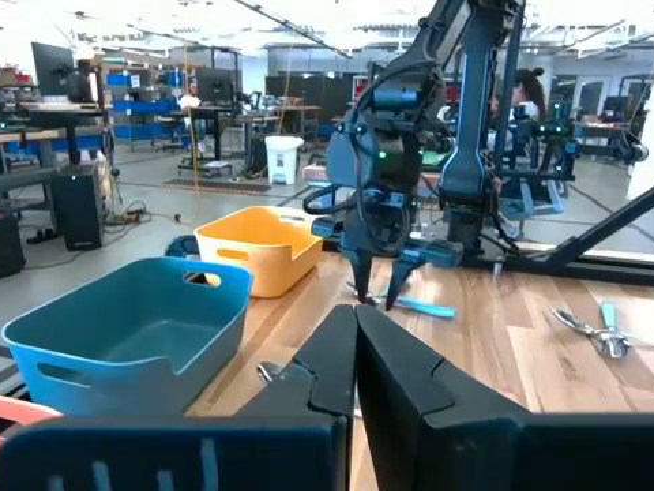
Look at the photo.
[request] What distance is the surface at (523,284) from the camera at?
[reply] ~26.4 inches
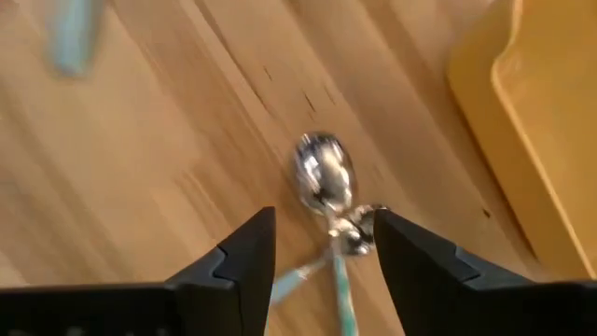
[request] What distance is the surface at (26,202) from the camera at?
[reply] ~6.9 inches
